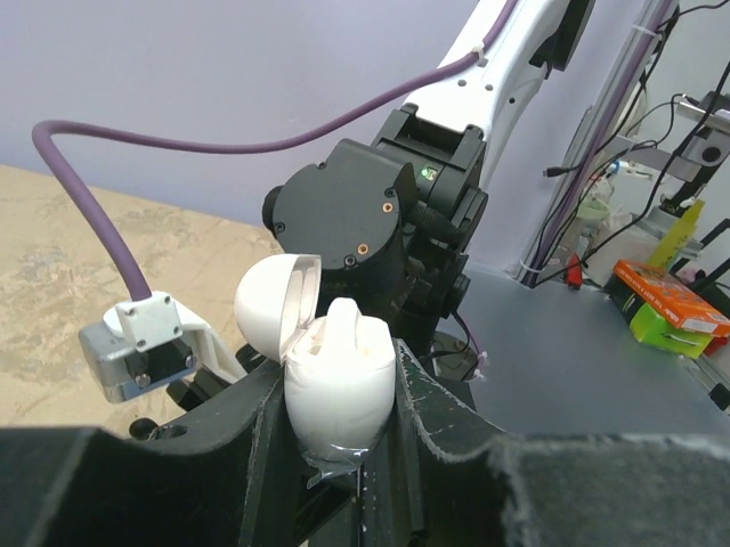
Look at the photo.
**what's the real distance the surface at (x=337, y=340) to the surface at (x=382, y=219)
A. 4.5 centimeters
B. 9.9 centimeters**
B.

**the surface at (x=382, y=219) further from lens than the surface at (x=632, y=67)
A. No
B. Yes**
A.

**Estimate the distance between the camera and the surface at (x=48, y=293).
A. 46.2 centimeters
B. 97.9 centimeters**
A.

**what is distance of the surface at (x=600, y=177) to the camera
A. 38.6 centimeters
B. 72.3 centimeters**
B.

